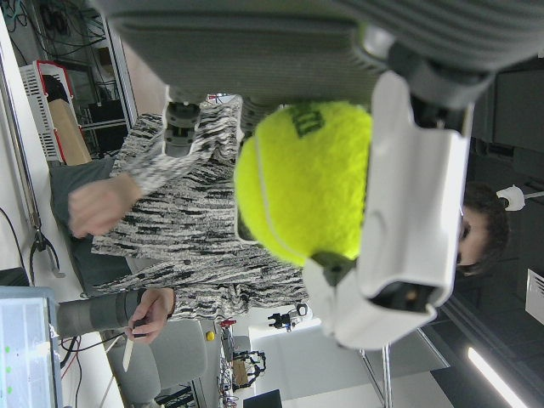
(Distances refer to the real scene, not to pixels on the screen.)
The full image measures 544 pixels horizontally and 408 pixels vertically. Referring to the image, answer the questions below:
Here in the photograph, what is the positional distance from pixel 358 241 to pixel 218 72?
5.6 centimetres

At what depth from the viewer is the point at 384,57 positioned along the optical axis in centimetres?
7.8

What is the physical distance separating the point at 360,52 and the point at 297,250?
54mm

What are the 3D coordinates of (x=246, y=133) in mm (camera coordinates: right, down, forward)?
(-9, -24, 133)

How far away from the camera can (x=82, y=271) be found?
1.056 m

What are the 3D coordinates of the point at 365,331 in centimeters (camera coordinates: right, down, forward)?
(2.0, 2.7, 8.3)

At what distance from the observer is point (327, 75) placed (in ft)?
0.309

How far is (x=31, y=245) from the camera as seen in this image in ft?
2.971

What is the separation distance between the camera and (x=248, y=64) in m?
0.090

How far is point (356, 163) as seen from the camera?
0.103 m

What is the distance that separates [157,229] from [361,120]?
2.984 feet

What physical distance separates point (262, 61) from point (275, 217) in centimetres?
4.3

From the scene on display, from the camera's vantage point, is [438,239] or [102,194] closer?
[438,239]

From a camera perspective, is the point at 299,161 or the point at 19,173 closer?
the point at 299,161

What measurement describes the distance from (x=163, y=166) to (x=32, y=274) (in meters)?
0.384

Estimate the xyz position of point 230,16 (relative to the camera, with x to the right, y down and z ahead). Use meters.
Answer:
(-0.008, -0.037, 0.077)

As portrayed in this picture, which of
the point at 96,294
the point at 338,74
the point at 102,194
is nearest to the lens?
the point at 338,74

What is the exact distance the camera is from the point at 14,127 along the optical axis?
89.7cm

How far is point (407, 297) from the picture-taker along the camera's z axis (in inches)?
2.94

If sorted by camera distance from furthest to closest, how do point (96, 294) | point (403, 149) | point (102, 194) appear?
1. point (96, 294)
2. point (102, 194)
3. point (403, 149)

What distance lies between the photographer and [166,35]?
8.1 cm

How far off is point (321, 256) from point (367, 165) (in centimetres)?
2.7

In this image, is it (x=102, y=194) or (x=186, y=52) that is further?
(x=102, y=194)
